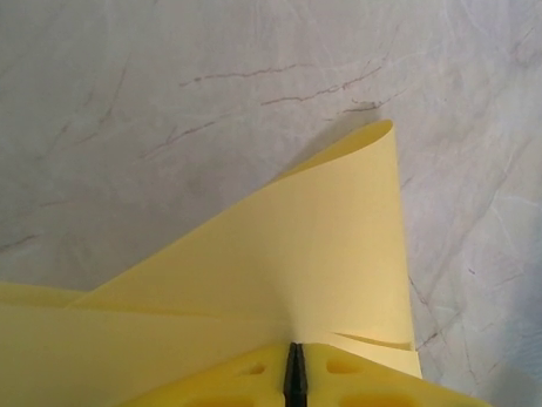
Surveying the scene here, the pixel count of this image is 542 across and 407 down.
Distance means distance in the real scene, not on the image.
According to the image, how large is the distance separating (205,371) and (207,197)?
2.9 centimetres

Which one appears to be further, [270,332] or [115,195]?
[270,332]

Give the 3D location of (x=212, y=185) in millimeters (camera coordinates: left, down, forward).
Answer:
(9, -3, 71)

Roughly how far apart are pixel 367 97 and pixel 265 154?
0.026 metres

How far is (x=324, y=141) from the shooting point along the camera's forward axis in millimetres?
83

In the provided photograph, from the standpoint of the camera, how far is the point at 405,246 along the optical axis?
11.1cm

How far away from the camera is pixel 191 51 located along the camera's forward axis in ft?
0.203

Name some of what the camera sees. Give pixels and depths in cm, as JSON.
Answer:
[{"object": "paper", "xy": [320, 250], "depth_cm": 8.9}]

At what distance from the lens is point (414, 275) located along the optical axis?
0.119 metres

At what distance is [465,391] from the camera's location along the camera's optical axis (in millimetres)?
168

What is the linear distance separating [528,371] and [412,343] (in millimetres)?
135

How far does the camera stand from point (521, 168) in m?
0.145

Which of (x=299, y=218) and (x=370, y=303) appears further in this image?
(x=370, y=303)

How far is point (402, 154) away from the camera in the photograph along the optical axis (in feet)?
0.329

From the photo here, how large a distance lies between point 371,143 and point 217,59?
3.9cm

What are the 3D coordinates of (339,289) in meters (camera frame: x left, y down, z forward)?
(-0.014, 0.018, 0.095)

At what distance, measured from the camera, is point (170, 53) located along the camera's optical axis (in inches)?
2.37

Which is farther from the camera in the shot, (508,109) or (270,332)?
(508,109)
